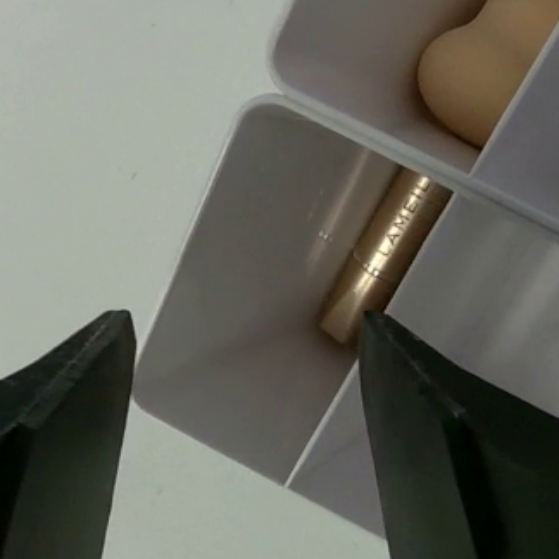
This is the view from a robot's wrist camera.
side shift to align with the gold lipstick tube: Right by 2.1 inches.
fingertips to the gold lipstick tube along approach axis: 2.6 inches.
